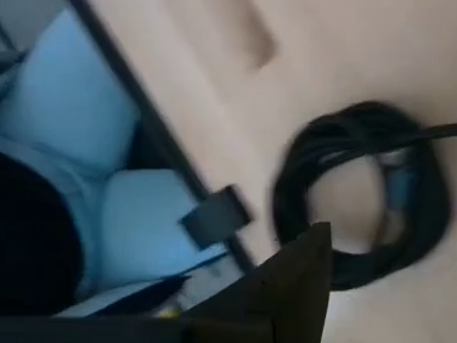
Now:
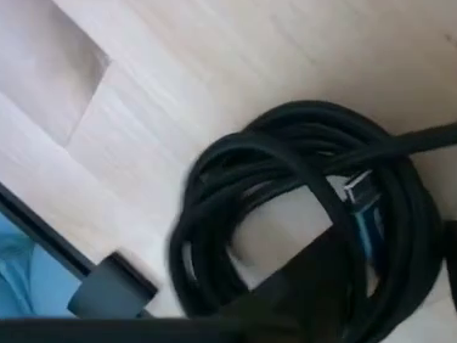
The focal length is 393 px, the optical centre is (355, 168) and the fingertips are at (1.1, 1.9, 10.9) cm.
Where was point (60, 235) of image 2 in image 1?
[192, 165]
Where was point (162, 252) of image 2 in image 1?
[263, 192]
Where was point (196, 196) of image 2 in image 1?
[296, 155]
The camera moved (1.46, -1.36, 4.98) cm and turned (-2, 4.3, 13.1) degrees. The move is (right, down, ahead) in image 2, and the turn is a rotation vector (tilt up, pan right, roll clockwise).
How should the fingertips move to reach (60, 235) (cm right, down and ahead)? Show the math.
Match in image 1: (192, 165)
Lens distortion: small
Without the rotation = (192, 165) rotated by (2, -4.3, -13.1) degrees = (159, 193)
Parallax in x = 159 - 60 = 99 px
Pixels from centre = 159 - 355 = -196 px
Depth = (focal length × move right - pixels from centre × move ahead) / parallax = (393 × 1.46 - (-196) × 4.98) / 99 = (573.78 - (-976.08)) / 99 = 1549.86 / 99 = 15.7 cm
Right of the camera ≈ -12.0 cm
Down from the camera ≈ 2.7 cm
Offset = (right, down, depth) - fingertips = (-12.0, 2.7, 15.7) - (1.1, 1.9, 10.9) = (-13.1, 0.8, 4.8) cm
Between the fingers? no
